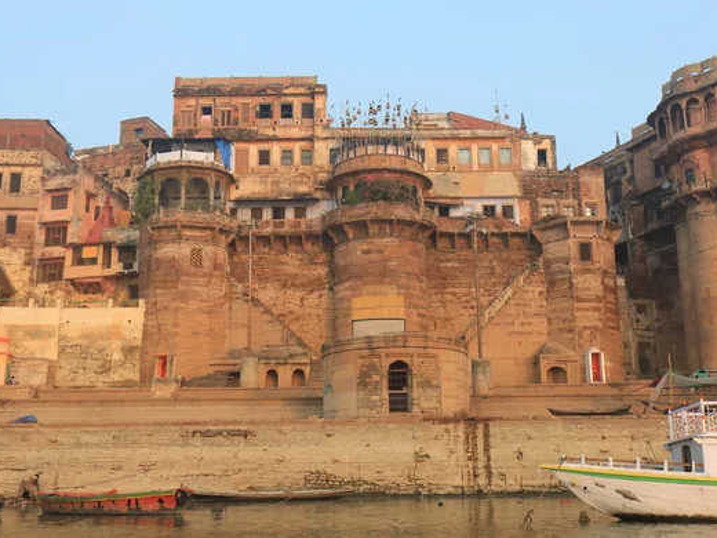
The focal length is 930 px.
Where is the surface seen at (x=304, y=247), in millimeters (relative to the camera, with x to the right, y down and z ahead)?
(-2938, -1154, 50336)

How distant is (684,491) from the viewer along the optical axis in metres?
24.6

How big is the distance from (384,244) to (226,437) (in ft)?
57.9

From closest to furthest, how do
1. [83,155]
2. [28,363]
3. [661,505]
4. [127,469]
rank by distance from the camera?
[661,505] < [127,469] < [28,363] < [83,155]

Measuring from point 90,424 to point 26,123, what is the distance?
109 feet

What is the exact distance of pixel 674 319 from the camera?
52651 millimetres

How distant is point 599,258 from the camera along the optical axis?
48.2 m

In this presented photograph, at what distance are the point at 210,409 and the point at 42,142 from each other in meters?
28.8

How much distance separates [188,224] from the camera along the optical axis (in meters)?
47.4

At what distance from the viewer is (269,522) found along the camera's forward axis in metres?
26.1

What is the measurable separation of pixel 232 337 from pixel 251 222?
21.9ft

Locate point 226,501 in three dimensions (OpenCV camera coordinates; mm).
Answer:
(-4292, 7575, 30449)

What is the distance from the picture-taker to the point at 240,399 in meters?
39.9

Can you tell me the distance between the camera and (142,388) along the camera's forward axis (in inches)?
1623

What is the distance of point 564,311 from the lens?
157 feet

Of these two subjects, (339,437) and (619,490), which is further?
(339,437)

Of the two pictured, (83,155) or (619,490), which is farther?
(83,155)

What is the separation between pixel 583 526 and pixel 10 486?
19.2 m

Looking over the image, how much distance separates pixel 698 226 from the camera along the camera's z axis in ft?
158

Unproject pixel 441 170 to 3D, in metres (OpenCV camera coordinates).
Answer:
(4.92, -5.82, 54.90)

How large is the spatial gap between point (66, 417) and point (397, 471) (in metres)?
14.3

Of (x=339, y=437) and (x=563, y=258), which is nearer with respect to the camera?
(x=339, y=437)

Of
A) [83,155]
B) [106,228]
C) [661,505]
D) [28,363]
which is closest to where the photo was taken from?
[661,505]
